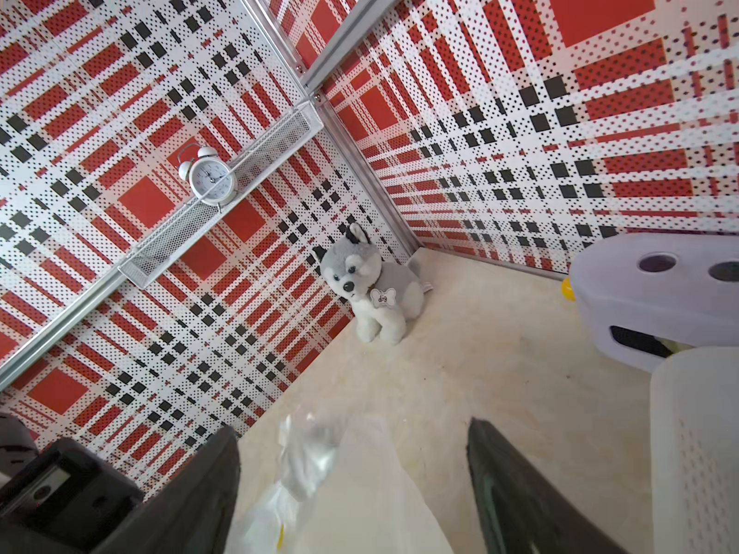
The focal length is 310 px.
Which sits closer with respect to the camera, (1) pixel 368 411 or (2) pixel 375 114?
(1) pixel 368 411

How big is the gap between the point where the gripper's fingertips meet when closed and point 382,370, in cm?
52.3

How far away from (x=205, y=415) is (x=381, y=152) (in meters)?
0.705

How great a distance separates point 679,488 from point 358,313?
502mm

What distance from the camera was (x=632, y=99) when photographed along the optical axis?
1.018 feet

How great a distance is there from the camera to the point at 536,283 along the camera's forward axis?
1.765ft

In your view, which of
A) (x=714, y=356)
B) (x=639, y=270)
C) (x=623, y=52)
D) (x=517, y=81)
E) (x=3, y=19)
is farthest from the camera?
(x=3, y=19)

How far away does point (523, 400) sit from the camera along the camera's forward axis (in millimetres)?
419

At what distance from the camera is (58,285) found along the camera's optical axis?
54.9cm

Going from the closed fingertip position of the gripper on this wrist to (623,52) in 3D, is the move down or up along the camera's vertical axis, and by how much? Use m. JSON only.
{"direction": "up", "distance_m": 0.236}

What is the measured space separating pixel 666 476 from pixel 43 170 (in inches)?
34.68

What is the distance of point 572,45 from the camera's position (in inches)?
12.16

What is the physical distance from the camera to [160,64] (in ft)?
1.828

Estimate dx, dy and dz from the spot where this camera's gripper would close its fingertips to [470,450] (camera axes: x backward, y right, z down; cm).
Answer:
(-0.2, 3.6, 0.0)

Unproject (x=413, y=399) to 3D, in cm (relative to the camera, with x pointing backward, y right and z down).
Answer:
(-51.6, 7.0, 18.7)

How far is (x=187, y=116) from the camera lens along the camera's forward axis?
59.4 centimetres

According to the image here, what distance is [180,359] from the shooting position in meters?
0.675

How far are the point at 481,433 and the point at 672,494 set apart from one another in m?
0.227

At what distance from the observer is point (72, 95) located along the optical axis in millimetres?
507

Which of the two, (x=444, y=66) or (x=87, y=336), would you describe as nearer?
(x=444, y=66)

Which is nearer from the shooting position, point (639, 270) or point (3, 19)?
point (639, 270)

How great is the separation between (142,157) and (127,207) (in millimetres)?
96

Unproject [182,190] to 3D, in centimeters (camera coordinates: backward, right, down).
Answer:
(-61.4, -38.8, -16.7)

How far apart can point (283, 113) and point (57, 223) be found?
47.8 centimetres

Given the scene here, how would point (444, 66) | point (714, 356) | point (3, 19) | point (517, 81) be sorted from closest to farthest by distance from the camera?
1. point (714, 356)
2. point (517, 81)
3. point (444, 66)
4. point (3, 19)

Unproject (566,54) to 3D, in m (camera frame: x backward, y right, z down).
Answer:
(-0.318, 0.194, -0.207)

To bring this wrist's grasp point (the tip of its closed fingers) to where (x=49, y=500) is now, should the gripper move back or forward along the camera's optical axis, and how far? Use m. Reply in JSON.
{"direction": "forward", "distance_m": 0.045}
